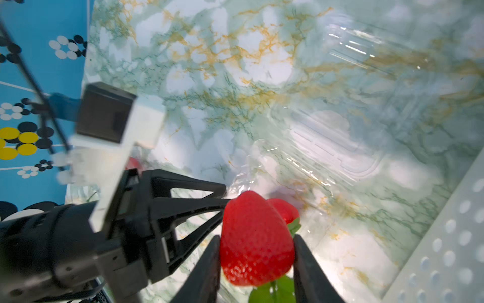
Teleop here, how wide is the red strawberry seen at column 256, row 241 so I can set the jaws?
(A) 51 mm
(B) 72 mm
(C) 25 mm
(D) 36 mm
D
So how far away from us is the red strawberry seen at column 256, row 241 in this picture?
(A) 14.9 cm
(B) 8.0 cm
B
